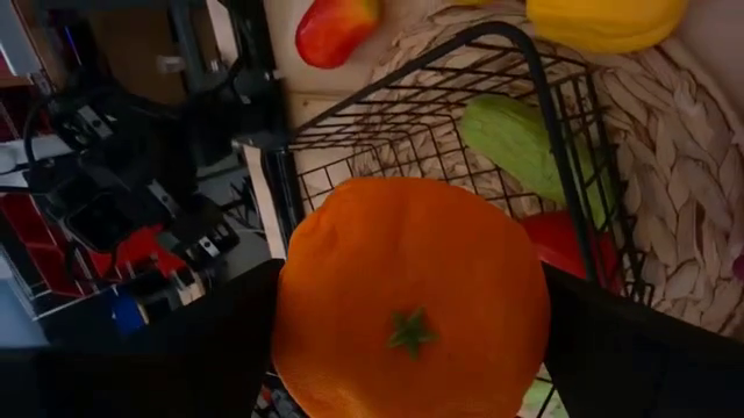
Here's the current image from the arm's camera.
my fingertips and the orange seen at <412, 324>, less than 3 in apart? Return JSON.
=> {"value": true}
